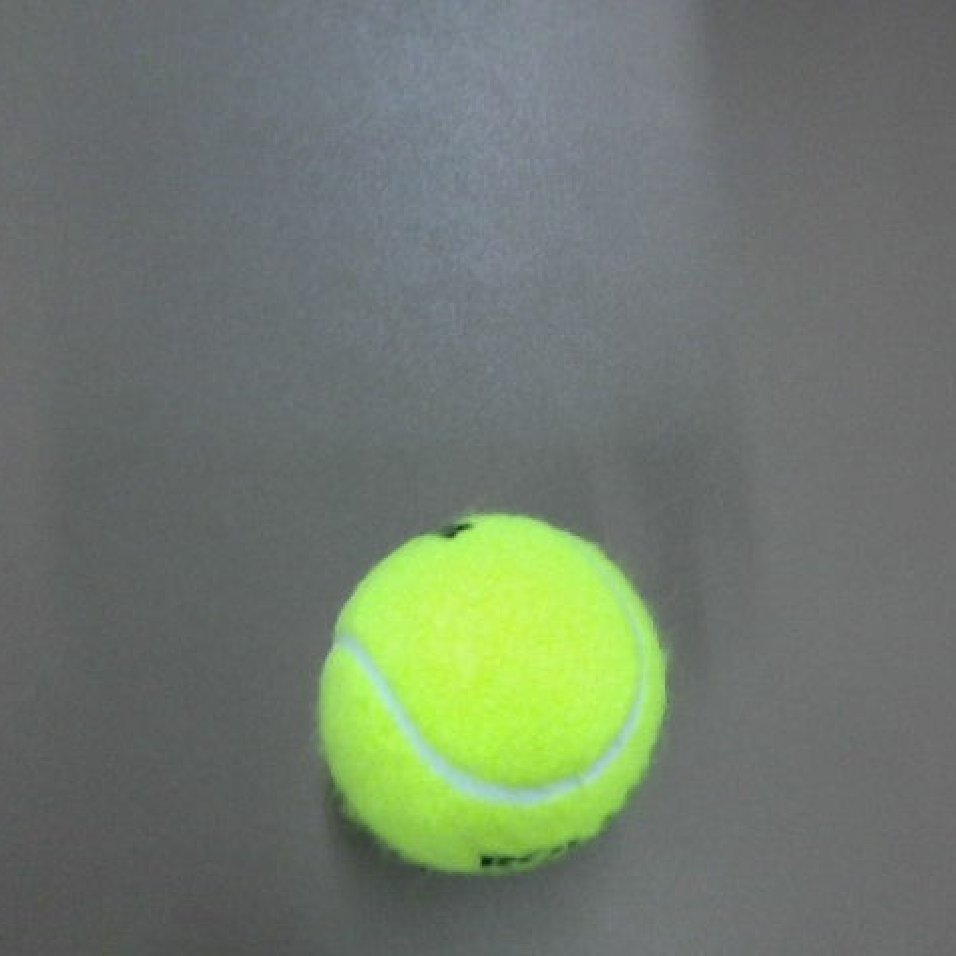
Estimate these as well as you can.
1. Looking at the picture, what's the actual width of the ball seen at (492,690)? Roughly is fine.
0.06 meters
